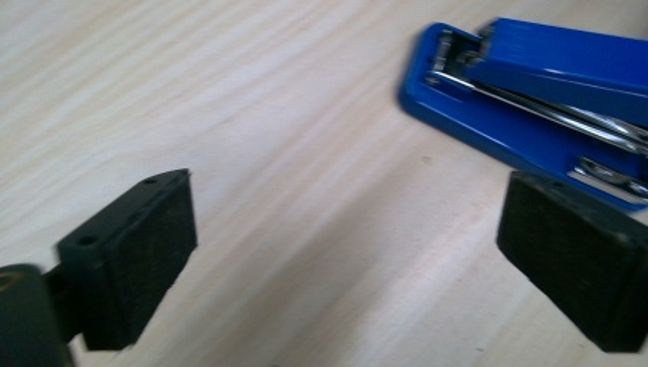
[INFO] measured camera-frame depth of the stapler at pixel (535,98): 14.8 cm
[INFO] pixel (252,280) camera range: 12.9 cm
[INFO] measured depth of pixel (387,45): 16.6 cm
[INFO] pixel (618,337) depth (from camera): 6.3 cm
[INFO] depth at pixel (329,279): 13.3 cm
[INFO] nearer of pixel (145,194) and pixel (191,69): pixel (145,194)
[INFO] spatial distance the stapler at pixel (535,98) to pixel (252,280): 14.6 cm
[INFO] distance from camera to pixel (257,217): 13.5 cm
